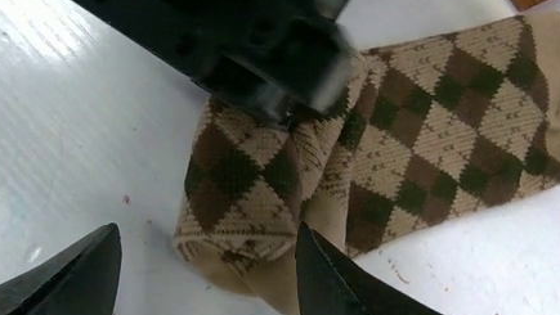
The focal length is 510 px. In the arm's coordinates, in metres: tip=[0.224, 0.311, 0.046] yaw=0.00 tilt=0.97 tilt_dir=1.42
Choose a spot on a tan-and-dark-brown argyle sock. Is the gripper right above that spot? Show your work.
Tan-and-dark-brown argyle sock: at (461, 122)
Spot straight below the gripper: (199, 238)
Gap right in the picture ≈ 0.112 m
Gap up in the picture ≈ 0.046 m
Picture right, in the arm's axes = (cos(yaw), sin(yaw)) = (cos(0.00), sin(0.00)) = (1.000, 0.000)
Picture up, in the arm's axes = (-sin(yaw), cos(yaw)) = (0.000, 1.000)
Move = gap right * picture right + gap up * picture up = 0.112 * (1.000, 0.000) + 0.046 * (0.000, 1.000) = (0.112, 0.046) m
New position = tip + move = (0.224, 0.311) + (0.112, 0.046) = (0.336, 0.357) m
Length of the move = sqrt(0.112^2 + 0.046^2) = 0.121 m
Lined up (within 0.02 m)? 0.121 >= 0.02, so no
